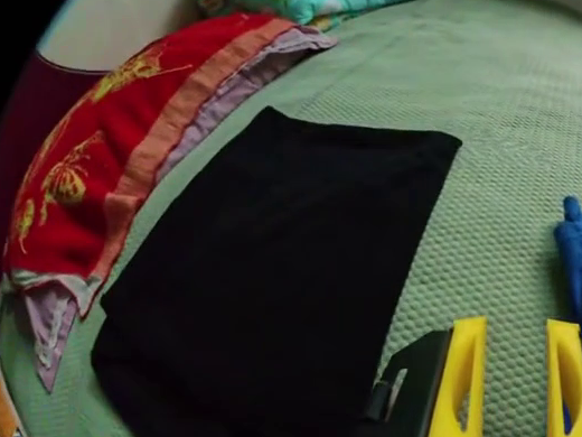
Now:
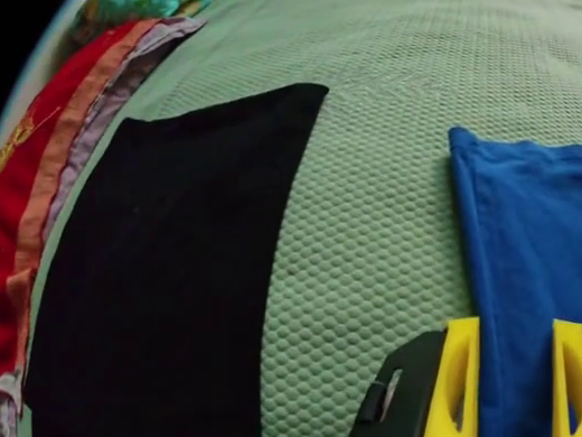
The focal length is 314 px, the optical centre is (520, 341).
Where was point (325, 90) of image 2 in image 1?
[458, 142]
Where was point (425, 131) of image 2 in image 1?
[538, 196]
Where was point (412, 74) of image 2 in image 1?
[528, 145]
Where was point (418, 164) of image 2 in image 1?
[531, 221]
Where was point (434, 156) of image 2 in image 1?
[544, 218]
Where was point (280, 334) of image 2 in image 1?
[406, 326]
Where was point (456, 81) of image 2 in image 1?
[562, 157]
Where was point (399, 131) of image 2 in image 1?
[517, 192]
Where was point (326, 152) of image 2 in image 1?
[459, 196]
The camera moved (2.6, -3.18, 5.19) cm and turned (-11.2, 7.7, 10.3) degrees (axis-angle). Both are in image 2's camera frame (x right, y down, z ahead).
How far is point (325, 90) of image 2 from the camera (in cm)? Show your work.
In image 1: (458, 142)
Lens distortion: too large to triangulate
Estimated depth ≈ 19.2 cm
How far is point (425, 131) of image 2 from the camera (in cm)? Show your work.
In image 1: (538, 196)
Lens distortion: too large to triangulate
Estimated depth ≈ 22.5 cm
